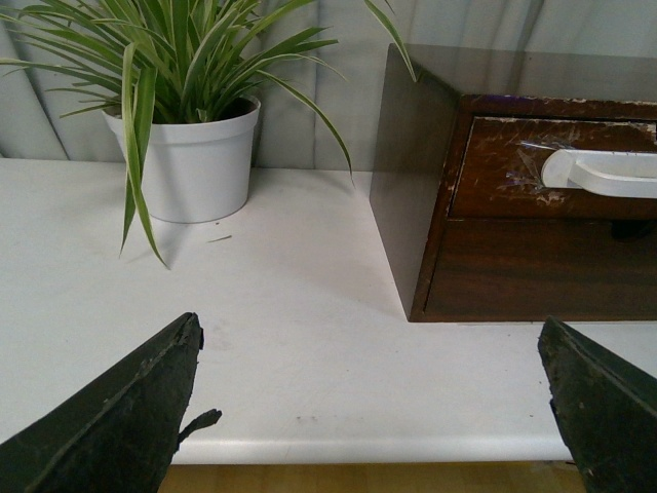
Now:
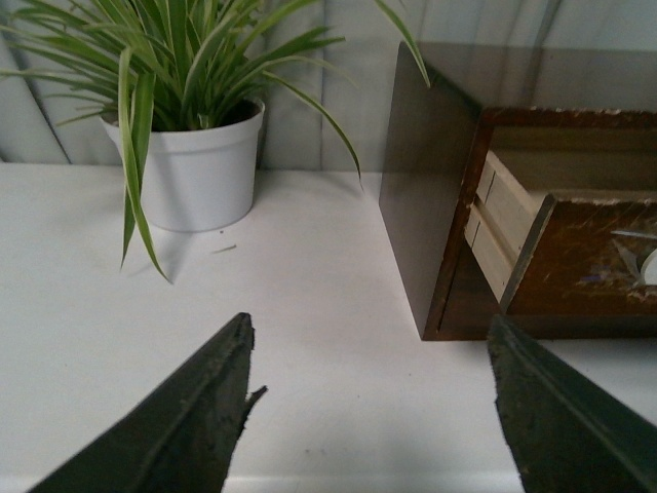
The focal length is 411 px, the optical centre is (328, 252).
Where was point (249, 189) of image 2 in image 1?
[245, 183]
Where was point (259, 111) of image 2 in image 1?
[255, 108]
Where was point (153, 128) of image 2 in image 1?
[154, 121]
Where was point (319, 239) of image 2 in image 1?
[312, 231]
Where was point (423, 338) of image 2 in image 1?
[409, 319]
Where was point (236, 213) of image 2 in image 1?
[232, 205]
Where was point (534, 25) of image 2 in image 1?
[516, 31]
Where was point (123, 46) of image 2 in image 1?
[127, 42]
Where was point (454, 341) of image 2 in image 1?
[439, 322]
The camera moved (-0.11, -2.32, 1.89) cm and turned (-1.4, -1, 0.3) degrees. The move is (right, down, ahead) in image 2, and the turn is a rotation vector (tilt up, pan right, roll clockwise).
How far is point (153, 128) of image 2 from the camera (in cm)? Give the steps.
Same point in image 1: (154, 121)
Lens distortion: small
Without the rotation = (154, 121) rotated by (1.4, 1, -0.3) degrees = (160, 112)
Parallax in y = 112 - 128 = -16 px
Pixels from centre = 112 - 252 = -140 px
Depth = (focal length × move down - pixels from centre × move ahead) / parallax = (411 × (-2.32) - (-140) × 1.89) / (-16) = (-953.52 - (-264.6)) / (-16) = -688.92 / (-16) = 43.1 cm
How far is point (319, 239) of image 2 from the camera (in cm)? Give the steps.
Same point in image 1: (312, 231)
Lens distortion: small
Without the rotation = (312, 231) rotated by (1.4, 1, -0.3) degrees = (319, 221)
Parallax in y = 221 - 239 = -18 px
Pixels from centre = 221 - 252 = -31 px
Depth = (focal length × move down - pixels from centre × move ahead) / parallax = (411 × (-2.32) - (-31) × 1.89) / (-18) = (-953.52 - (-58.59)) / (-18) = -894.93 / (-18) = 49.7 cm
